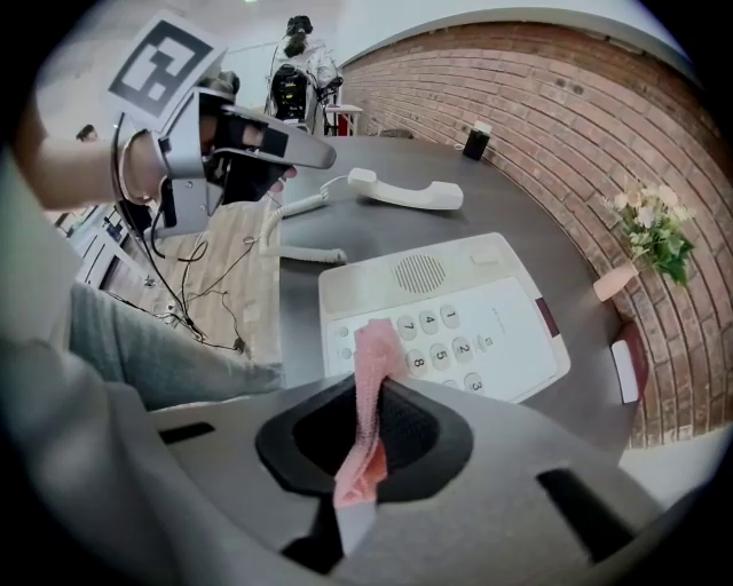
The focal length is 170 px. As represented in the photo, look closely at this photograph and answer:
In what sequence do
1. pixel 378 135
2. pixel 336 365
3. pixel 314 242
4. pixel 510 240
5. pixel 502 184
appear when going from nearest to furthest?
pixel 336 365 → pixel 314 242 → pixel 510 240 → pixel 502 184 → pixel 378 135

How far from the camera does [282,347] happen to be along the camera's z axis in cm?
15.3

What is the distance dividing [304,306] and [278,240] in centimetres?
11.9

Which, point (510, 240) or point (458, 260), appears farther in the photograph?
point (510, 240)

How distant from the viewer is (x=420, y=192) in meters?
0.284

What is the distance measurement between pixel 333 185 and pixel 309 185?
0.161 feet

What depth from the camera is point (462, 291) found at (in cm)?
14.3

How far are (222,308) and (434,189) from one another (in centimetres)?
126.8

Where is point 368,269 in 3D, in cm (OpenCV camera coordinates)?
(-0.1, -1.8, 16.8)

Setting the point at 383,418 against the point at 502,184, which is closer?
the point at 383,418

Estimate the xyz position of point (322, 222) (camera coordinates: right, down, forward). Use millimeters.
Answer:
(-71, -100, 250)

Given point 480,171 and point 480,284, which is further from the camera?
point 480,171

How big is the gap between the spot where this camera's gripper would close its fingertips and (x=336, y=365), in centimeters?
3.2

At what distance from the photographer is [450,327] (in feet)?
0.425

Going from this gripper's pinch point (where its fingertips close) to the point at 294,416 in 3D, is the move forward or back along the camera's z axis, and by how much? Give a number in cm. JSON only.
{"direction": "back", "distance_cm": 5.2}

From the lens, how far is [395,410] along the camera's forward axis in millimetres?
76

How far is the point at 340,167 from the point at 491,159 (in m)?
0.707

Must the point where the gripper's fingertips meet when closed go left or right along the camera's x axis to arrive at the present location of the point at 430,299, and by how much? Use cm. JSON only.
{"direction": "right", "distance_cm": 6.0}

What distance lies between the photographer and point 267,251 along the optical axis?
211mm

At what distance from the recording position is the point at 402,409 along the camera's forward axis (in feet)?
0.235

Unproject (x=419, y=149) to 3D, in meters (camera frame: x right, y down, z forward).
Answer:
(0.184, -0.501, 0.511)

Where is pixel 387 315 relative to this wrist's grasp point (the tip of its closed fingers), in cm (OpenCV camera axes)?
(2.3, -2.9, 3.7)

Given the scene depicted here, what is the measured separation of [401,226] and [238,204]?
2.023 meters

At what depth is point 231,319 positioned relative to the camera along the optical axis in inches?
34.45

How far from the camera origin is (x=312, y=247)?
0.728 feet

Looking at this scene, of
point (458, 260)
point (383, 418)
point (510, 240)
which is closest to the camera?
point (383, 418)

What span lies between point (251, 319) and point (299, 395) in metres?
1.064
